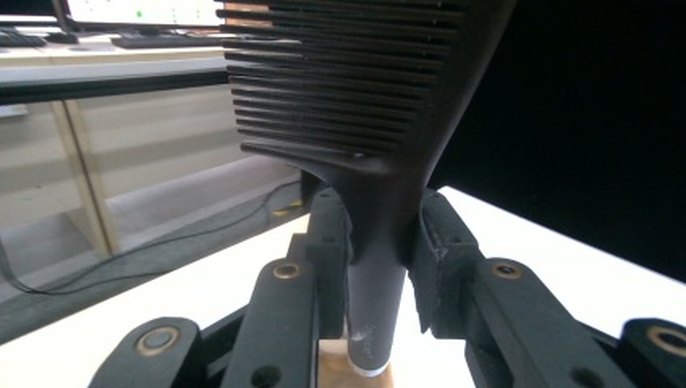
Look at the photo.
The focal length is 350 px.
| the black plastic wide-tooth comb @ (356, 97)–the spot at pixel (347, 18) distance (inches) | 0.6 |
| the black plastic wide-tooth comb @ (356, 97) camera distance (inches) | 2.9 |
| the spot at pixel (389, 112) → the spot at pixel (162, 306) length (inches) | 14.4 |
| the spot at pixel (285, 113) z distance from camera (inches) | 3.1 |
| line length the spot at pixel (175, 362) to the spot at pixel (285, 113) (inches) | 2.1 |
